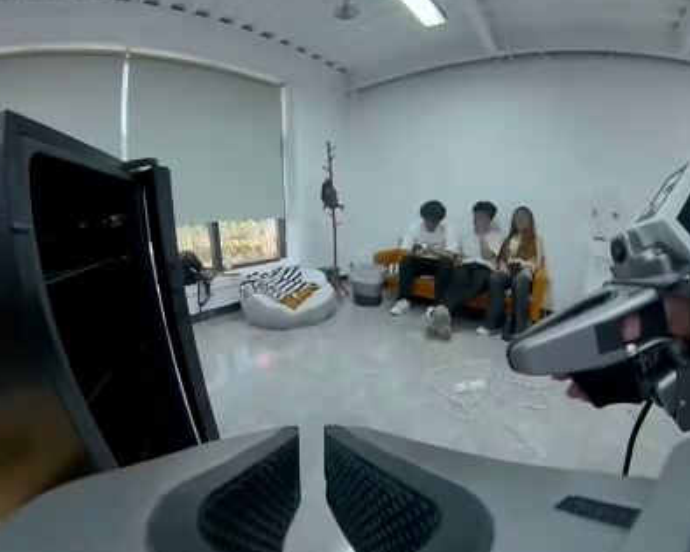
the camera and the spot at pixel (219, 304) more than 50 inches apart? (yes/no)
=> Yes.
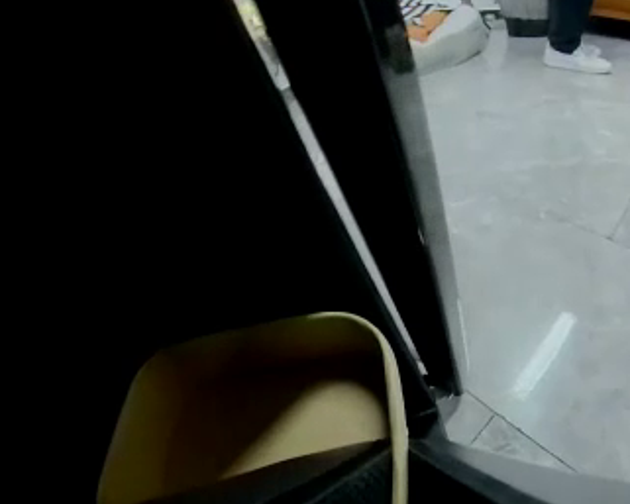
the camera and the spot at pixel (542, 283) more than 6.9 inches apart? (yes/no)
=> Yes.
